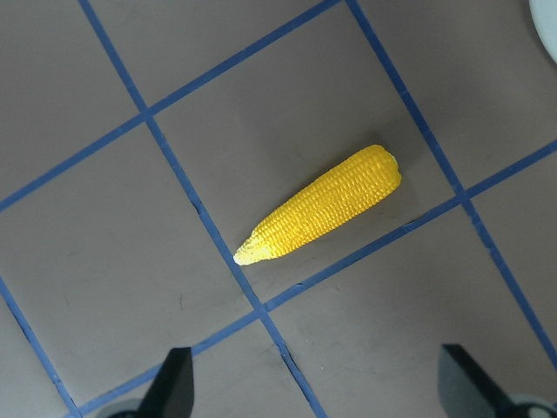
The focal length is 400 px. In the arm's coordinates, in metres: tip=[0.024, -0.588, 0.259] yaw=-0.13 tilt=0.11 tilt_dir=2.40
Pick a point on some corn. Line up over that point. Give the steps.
Corn: pixel (366, 178)
Where the gripper would land: (315, 255)
Gap right in the image ≈ 0.047 m
Gap up in the image ≈ 0.078 m
Image right, in the arm's axes = (cos(yaw), sin(yaw)) = (cos(-0.13), sin(-0.13)) = (0.992, -0.130)
Image up, in the arm's axes = (-sin(yaw), cos(yaw)) = (0.130, 0.992)
Move = gap right * image right + gap up * image up = 0.047 * (0.992, -0.130) + 0.078 * (0.130, 0.992) = (0.057, 0.071) m
Goal = tip + move = (0.024, -0.588) + (0.057, 0.071) = (0.081, -0.517) m
Distance to move = sqrt(0.057^2 + 0.071^2) = 0.091 m
Lined up to begin with (within 0.02 m)? 0.091 >= 0.02, so no
